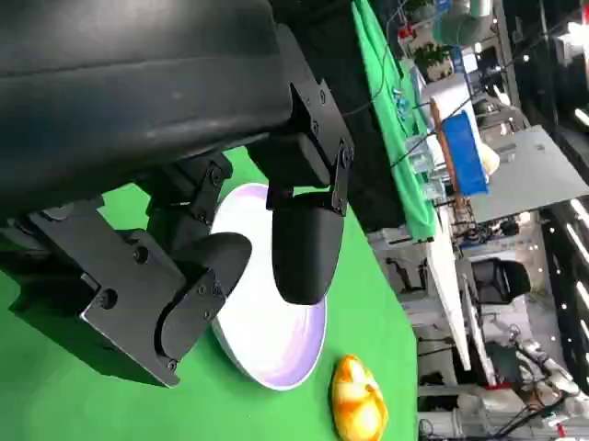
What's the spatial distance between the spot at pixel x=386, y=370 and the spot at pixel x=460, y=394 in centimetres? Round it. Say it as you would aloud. one hundred seventy-two centimetres
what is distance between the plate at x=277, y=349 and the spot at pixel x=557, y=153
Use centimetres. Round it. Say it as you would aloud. one hundred forty-five centimetres
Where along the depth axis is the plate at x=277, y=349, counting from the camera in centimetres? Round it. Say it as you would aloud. thirty-six centimetres
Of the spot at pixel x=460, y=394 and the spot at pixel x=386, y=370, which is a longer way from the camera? the spot at pixel x=460, y=394
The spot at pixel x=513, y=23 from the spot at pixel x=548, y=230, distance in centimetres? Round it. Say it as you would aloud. two hundred seventy-four centimetres
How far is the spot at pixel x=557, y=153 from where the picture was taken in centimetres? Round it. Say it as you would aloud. one hundred thirty-five centimetres
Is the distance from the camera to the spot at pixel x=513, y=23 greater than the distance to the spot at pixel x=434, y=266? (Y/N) Y
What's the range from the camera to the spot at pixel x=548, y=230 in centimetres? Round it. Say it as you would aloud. four hundred forty-three centimetres
